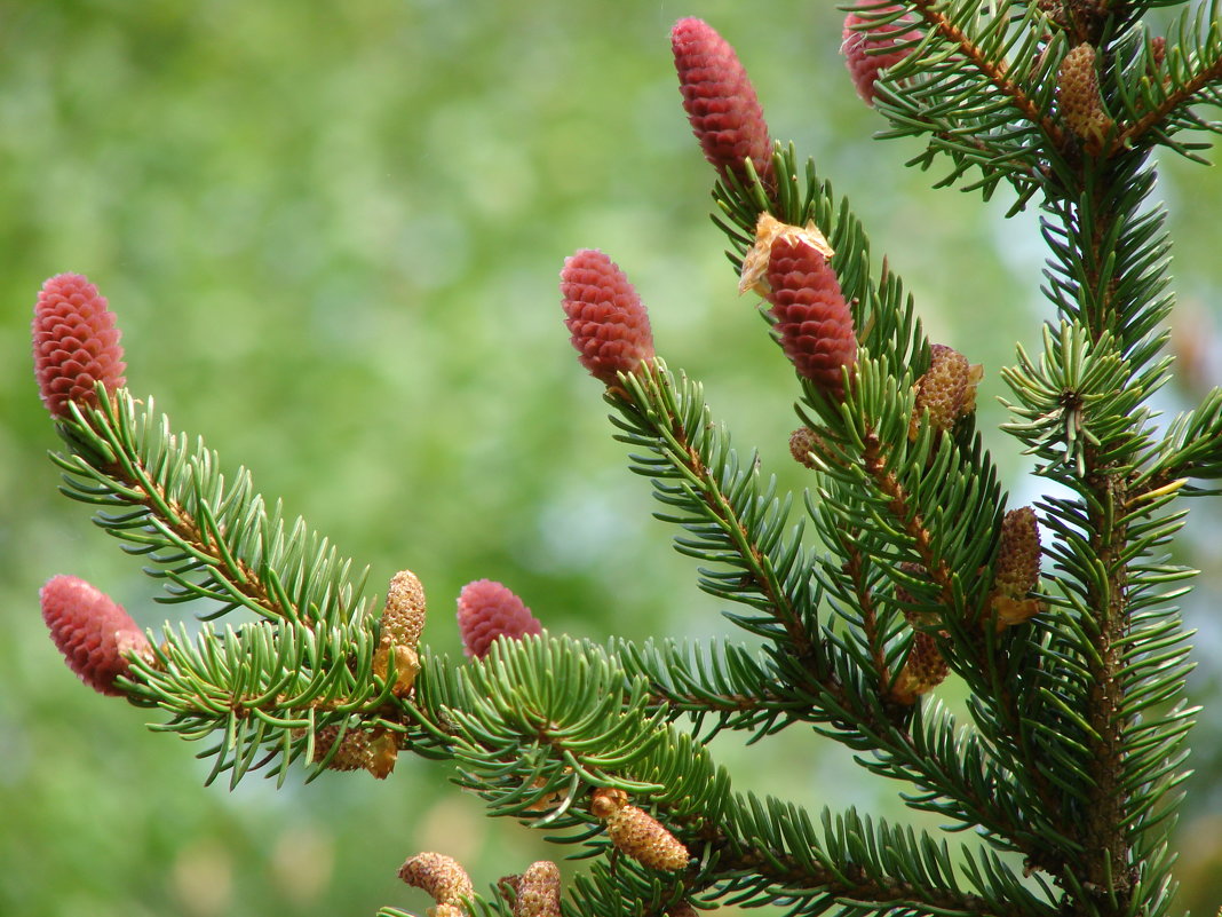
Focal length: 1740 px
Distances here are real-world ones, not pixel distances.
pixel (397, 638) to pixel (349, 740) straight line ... 2.4 centimeters
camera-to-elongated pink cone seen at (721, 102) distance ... 34.1 centimeters
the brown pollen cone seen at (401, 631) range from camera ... 35.9 centimeters
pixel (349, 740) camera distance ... 36.2 centimeters
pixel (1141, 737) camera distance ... 35.7 centimeters
